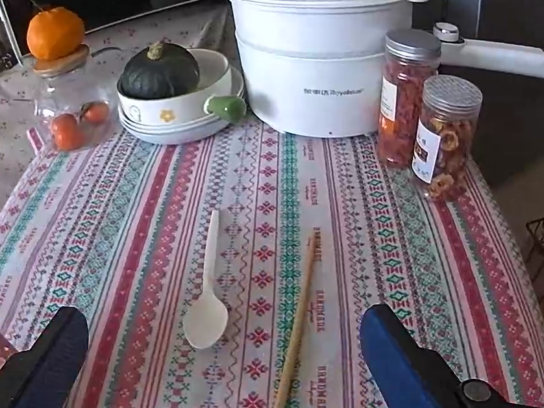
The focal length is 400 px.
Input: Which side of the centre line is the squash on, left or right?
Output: left
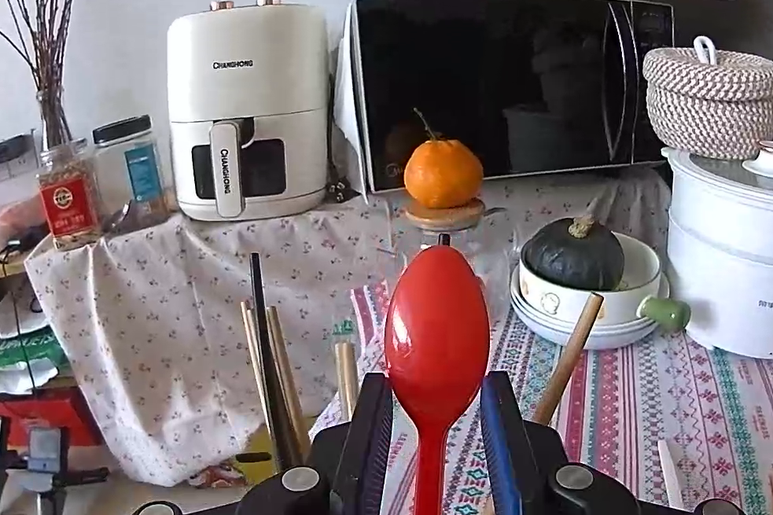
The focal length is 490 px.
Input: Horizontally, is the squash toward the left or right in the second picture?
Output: right
